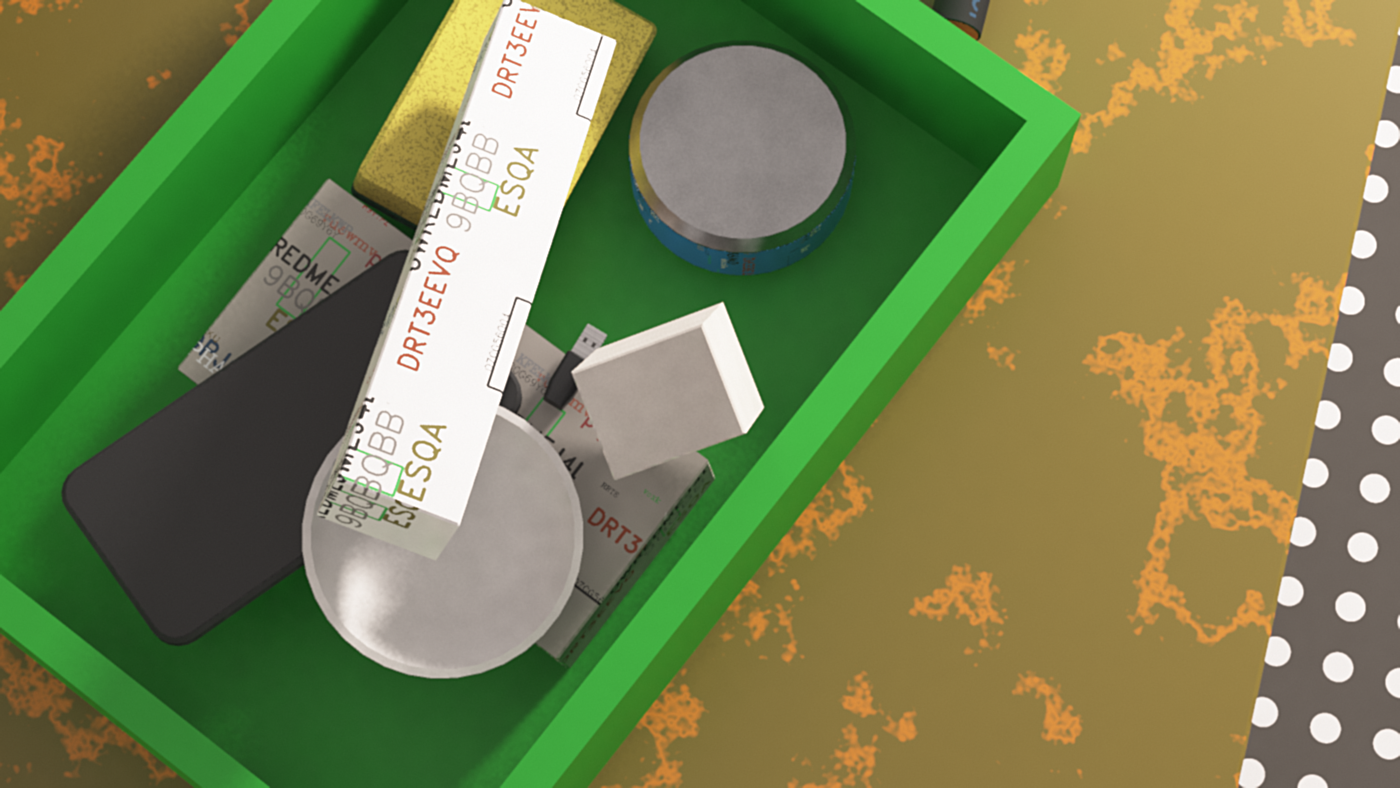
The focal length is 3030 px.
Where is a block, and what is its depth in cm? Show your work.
Position in the image: (668, 391)
Opposite edges: (645, 331), (691, 452)
Apparent span = sqrt((691 - 645)^2 + (452 - 331)^2) = 129 px
Real span ≈ 4.6 cm
Distance = focal length * real span / apparent span = 3030 * 4.6 / 129 = 108.0 cm
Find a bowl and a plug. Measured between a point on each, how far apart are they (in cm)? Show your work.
Bowl: pixel (473, 578), depth ≈ 107.7 cm
Plug: pixel (563, 376), depth ≈ 108.2 cm
Difference in the image plane ≈ 7.8 cm
Depth difference = 108.2 - 107.7 = 0.5 cm
Total distance = sqrt(difference in the image plane^2 + depth difference^2) = sqrt(7.8^2 + 0.5^2) = 7.8 cm
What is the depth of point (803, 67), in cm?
114.0
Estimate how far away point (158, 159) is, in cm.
109.1
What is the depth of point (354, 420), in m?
1.015
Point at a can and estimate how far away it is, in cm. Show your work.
Position in the image: (742, 157)
Opposite edges: (742, 40), (742, 274)
Apparent span = 274 - 40 = 234 px
Real span ≈ 8.8 cm
Distance = focal length * real span / apparent span = 3030 * 8.8 / 234 = 113.9 cm
